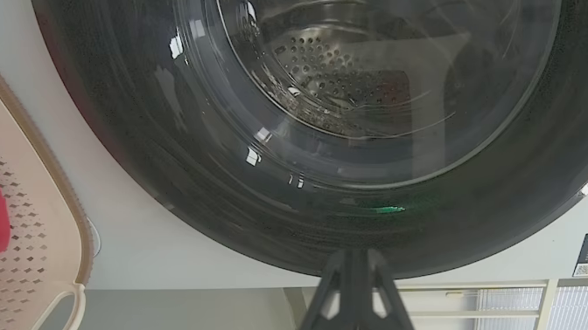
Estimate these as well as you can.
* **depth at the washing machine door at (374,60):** 40.2 cm
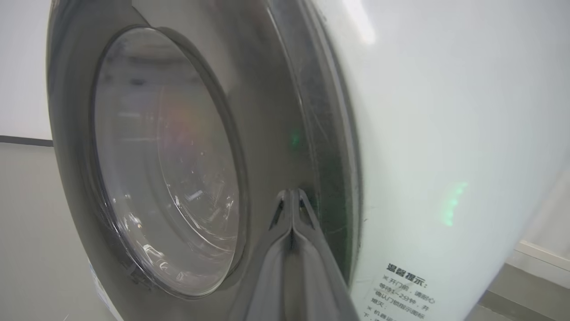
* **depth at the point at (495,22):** 8.8 cm
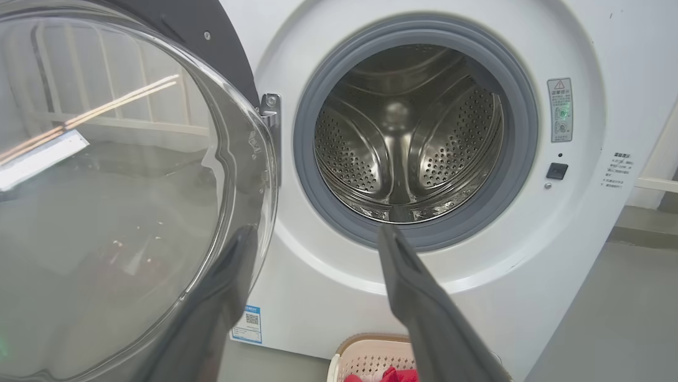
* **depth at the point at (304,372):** 60.9 cm
